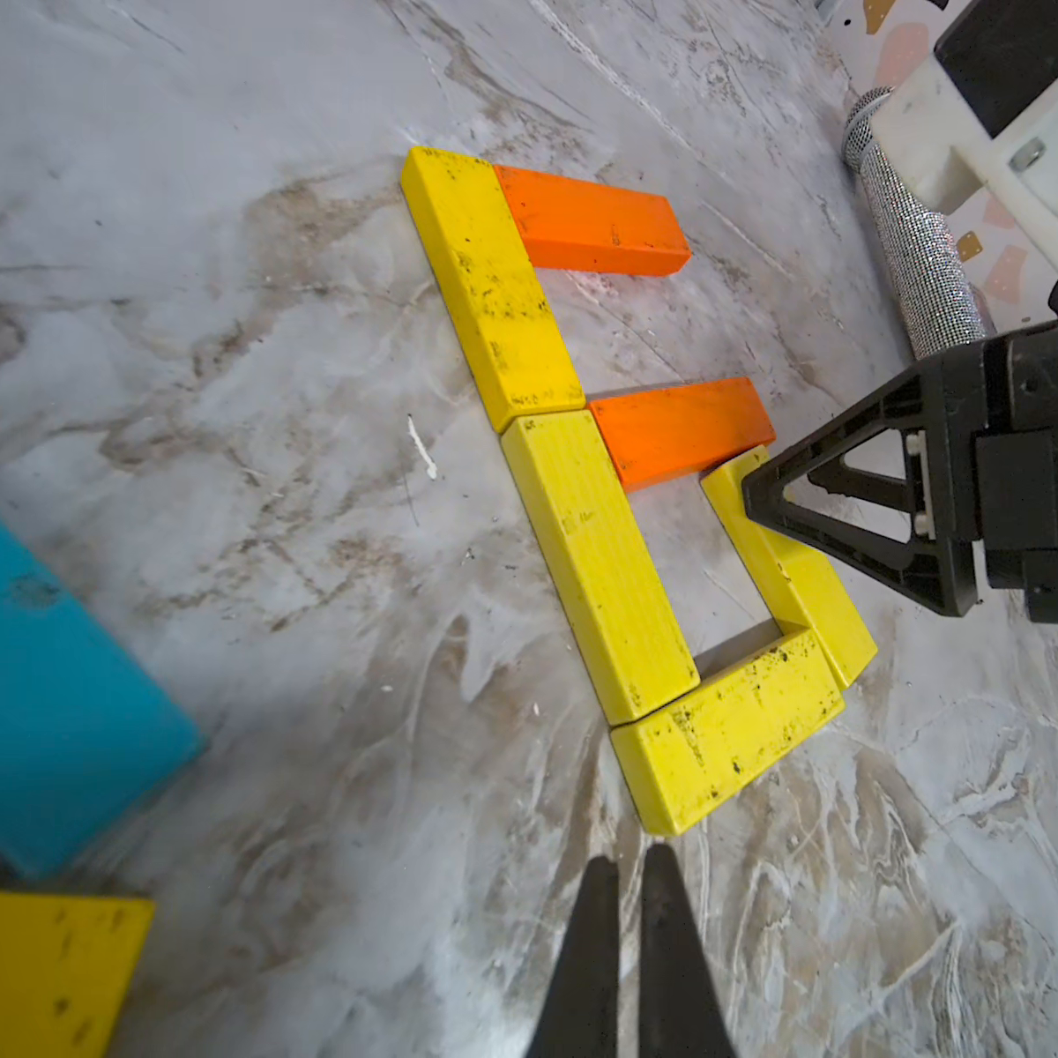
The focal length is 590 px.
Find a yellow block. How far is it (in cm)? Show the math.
Pixel: (457, 204)
Edge pixels: (439, 151), (539, 412)
Apparent size = √((539 - 439)² + (412 - 151)²) = 280 px
Actual size ≈ 8.9 cm
Distance = focal length · actual size / apparent size = 590 · 8.9 / 280 = 18.8 cm
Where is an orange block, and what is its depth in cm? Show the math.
Pixel: (586, 226)
Edge pixels: (582, 270), (597, 183)
Apparent size = √((597 - 582)² + (270 - 183)²) = 88 px
Actual size ≈ 3.4 cm
Distance = focal length · actual size / apparent size = 590 · 3.4 / 88 = 22.8 cm
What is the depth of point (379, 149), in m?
0.20
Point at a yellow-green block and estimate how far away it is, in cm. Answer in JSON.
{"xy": [4, 972], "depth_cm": 8.8}
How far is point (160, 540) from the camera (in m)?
0.13
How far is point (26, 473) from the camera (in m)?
0.12
